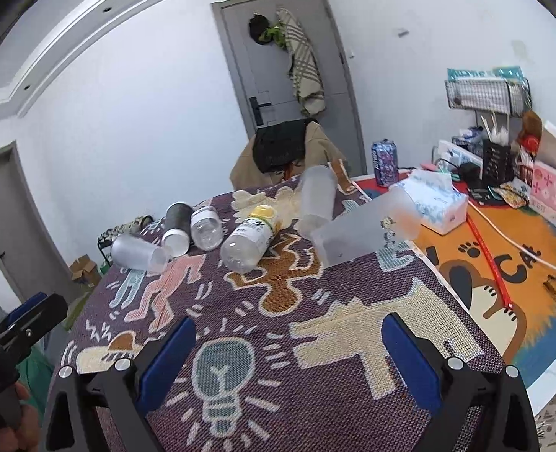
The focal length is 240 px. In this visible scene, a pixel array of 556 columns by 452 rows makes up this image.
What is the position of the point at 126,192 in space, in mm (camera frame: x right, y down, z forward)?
(-1379, -339, 1817)

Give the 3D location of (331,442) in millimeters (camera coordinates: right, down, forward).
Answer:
(43, 180, 130)

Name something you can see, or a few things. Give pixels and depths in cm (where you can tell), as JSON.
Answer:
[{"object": "white cable", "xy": [517, 246]}, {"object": "purple can", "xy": [384, 161], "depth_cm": 51.5}, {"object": "clear bottle", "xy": [207, 228]}, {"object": "yellow-capped bottle", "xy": [250, 239], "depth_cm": 36.1}, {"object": "tissue box", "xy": [437, 203], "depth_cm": 32.5}, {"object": "dark cup", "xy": [177, 226], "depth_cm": 49.5}]

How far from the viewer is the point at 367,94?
1.418 meters

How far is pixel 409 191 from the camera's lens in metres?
0.389

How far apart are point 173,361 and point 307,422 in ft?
0.504

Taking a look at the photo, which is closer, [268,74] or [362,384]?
[362,384]

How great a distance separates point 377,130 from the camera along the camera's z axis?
4.883ft

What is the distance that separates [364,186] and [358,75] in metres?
1.376

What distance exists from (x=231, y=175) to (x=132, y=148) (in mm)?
1172

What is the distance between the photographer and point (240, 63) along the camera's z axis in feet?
4.821

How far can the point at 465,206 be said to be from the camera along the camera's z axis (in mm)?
326

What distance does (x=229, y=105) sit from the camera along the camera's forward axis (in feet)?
5.319

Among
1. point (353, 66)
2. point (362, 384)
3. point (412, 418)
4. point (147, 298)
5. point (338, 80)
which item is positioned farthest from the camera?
point (338, 80)

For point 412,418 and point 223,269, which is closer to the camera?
point 412,418

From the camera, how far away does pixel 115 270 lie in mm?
499

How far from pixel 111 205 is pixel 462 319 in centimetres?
247.6

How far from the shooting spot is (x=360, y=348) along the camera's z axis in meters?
0.207
